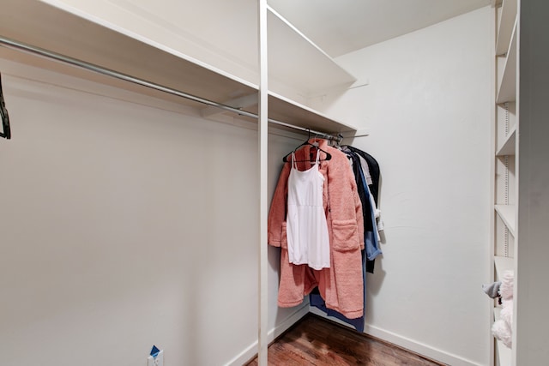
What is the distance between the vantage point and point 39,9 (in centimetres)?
56

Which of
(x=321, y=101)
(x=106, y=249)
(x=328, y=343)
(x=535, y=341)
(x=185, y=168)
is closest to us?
(x=535, y=341)

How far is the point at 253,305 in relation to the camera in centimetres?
160

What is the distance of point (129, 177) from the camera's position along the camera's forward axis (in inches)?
40.6

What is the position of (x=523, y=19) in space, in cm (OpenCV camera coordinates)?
(50, -33, 45)

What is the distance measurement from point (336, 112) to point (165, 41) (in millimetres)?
1399

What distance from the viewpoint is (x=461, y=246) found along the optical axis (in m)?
1.49

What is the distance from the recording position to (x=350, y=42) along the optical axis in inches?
69.1

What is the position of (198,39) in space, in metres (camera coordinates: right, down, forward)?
(-0.44, -0.83, 1.31)

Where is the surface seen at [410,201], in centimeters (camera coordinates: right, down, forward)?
(101, 14, 167)

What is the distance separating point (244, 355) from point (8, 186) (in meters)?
1.55

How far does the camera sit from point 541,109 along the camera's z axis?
1.43 ft

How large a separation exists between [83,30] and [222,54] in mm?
928

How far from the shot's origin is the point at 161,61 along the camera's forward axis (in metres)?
0.79

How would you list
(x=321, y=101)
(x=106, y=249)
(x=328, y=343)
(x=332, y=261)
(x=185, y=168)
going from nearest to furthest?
(x=106, y=249) < (x=185, y=168) < (x=332, y=261) < (x=328, y=343) < (x=321, y=101)

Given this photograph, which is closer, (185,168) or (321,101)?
(185,168)

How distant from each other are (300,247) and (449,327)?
1.14 metres

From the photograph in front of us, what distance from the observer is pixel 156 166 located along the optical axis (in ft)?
3.67

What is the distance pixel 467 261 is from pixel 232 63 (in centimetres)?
203

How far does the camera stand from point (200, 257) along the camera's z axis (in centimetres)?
130

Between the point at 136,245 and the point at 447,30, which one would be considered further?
the point at 447,30

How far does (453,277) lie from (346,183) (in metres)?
0.97

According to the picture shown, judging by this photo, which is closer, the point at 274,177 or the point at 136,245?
the point at 136,245
